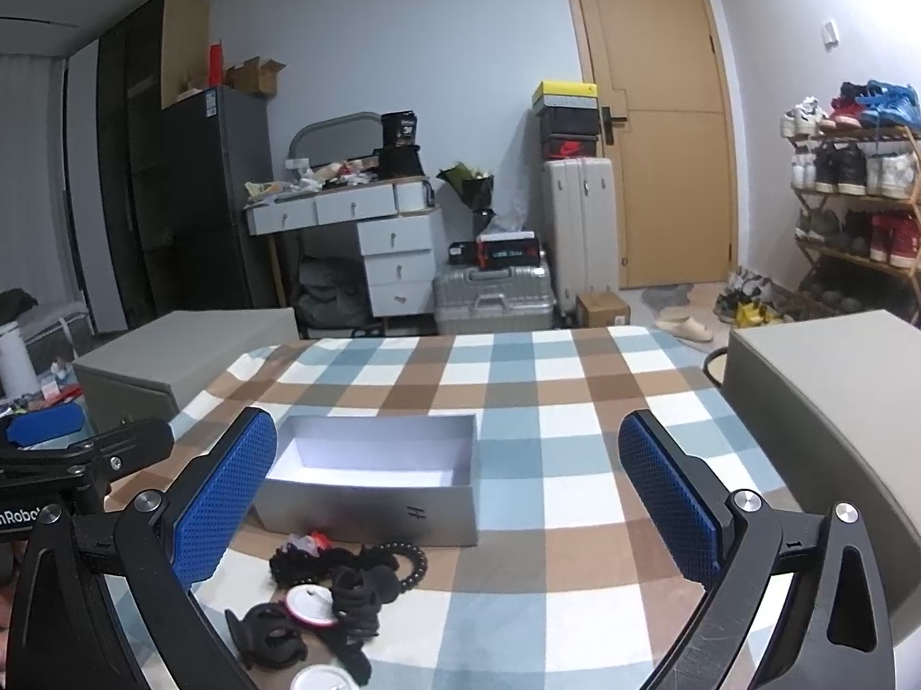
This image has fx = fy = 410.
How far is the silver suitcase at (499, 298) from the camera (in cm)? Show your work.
Real size ~ 46.7 cm
Opposite edges: (435, 301), (554, 297)
Size in pixels = sqrt((554 - 435)**2 + (301 - 297)**2) = 119 px
Distance = focal length * real size / size in pixels = 410 * 46.7 / 119 = 160.9 cm
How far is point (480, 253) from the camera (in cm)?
158.0
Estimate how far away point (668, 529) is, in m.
0.073
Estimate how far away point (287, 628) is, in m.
0.172
